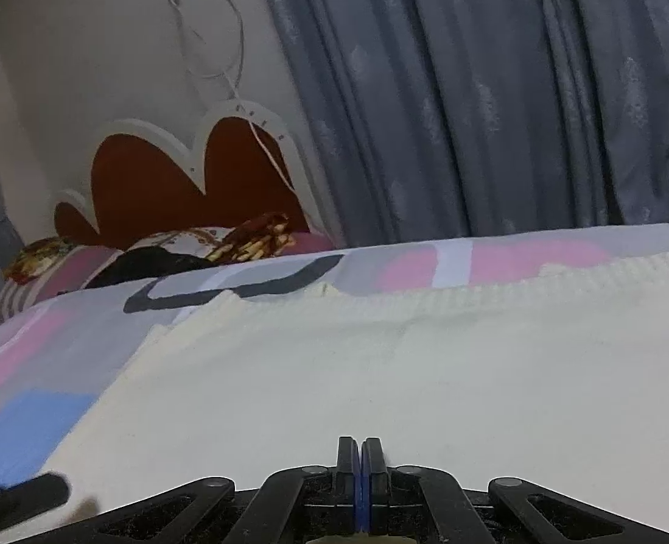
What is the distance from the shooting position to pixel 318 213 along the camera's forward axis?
133.5 cm

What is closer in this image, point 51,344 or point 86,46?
point 51,344

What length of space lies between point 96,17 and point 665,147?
183.5cm

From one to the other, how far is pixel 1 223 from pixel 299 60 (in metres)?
1.491

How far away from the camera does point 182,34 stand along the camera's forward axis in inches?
50.48

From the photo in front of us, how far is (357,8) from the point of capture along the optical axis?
0.979 m

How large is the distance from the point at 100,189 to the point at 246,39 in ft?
2.773

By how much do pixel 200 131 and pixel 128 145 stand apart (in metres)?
0.339

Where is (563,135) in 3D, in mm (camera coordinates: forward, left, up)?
(972, -545, 349)

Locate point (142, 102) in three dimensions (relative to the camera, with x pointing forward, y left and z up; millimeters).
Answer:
(1433, 672, 615)

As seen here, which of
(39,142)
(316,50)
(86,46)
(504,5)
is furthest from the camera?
(39,142)

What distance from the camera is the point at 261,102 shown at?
4.217 ft

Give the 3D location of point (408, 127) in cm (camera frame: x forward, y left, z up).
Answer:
(107.7, -17.6, 36.0)

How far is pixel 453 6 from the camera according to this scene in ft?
3.004

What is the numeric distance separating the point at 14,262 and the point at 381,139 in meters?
1.491

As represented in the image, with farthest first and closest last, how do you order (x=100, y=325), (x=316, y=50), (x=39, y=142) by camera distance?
(x=39, y=142) > (x=316, y=50) > (x=100, y=325)

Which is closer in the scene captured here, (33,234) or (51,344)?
(51,344)

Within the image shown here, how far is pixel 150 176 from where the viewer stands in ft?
4.910

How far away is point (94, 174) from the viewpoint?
5.274 feet

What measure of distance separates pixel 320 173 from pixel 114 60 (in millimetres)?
927

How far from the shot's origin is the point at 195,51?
1296 millimetres

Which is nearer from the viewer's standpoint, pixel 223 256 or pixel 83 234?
pixel 223 256

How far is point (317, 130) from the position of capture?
1.184 m
